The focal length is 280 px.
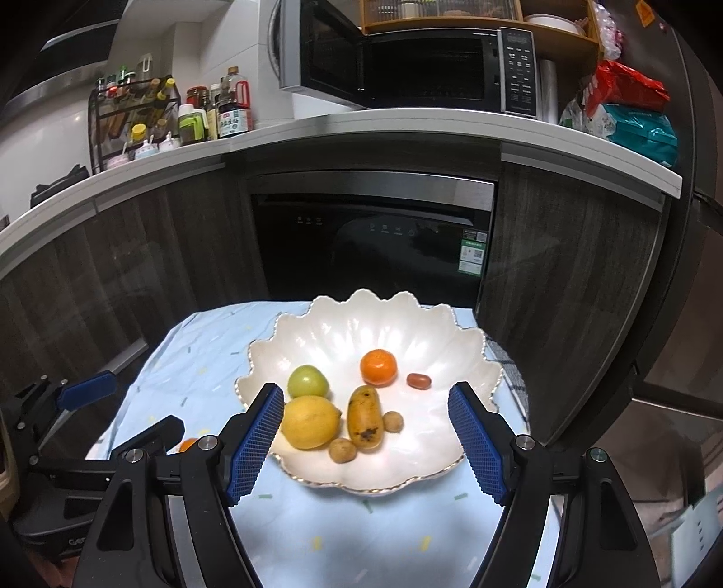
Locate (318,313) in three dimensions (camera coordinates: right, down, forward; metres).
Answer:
(-0.066, 0.003, 0.386)

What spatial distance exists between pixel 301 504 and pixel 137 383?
315 millimetres

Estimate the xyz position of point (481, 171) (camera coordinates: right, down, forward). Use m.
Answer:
(0.188, -0.227, 0.384)

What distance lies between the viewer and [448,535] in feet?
0.600

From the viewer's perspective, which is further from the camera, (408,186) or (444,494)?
(408,186)

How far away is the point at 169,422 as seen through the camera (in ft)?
0.391

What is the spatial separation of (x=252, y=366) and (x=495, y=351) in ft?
1.103

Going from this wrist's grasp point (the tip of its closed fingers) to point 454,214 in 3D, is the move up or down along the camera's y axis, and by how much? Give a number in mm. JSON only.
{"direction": "up", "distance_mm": 205}

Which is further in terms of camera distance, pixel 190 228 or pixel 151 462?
pixel 190 228

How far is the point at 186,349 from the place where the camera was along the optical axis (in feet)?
1.292

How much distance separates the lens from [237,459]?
0.226ft

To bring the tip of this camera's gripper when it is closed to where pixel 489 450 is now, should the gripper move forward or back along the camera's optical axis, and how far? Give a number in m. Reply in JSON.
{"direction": "back", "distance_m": 0.056}

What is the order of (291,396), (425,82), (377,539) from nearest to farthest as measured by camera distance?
(377,539)
(291,396)
(425,82)

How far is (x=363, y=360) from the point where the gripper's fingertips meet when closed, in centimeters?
20.4

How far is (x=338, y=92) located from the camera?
0.417 m

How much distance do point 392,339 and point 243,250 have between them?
0.565m

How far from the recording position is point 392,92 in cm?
54.7

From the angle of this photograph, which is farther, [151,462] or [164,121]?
[164,121]

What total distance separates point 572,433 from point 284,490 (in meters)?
0.668

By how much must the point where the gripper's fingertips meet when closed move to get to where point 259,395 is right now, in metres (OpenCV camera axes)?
(-0.043, -0.003, -0.027)

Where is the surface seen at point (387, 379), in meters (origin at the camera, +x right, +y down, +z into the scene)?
(0.026, 0.080, 0.324)

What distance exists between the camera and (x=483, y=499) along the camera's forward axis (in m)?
0.207

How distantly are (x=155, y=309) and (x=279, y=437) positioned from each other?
0.508 metres

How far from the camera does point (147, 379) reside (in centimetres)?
32.8

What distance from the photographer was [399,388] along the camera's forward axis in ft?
1.093

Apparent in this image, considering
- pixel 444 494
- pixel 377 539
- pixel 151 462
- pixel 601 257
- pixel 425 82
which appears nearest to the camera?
pixel 151 462

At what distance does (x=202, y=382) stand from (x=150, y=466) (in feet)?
1.082
